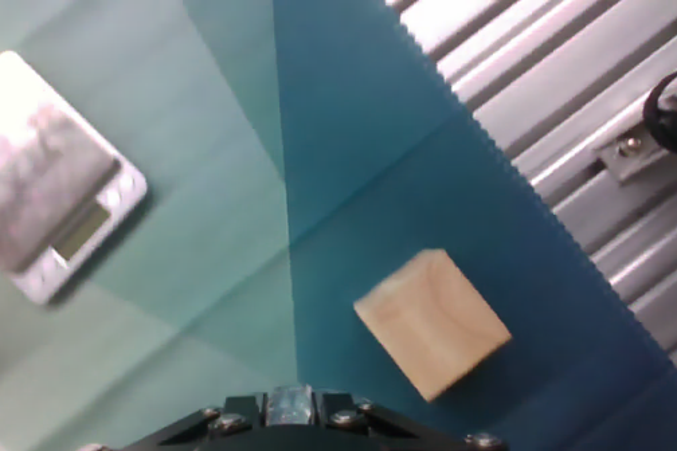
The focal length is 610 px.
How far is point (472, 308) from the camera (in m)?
0.324
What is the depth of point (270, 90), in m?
0.399
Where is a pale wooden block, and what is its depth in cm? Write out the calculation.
Position in the image: (425, 313)
Endpoints: (389, 355), (474, 288)
Apparent size = sqrt((474 - 389)^2 + (355 - 288)^2) = 108 px
True size ≈ 5.8 cm
Depth = focal length * true size / apparent size = 610 * 5.8 / 108 = 32.8 cm
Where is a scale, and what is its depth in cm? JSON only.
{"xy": [19, 172], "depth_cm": 38.5}
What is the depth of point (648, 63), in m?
0.391
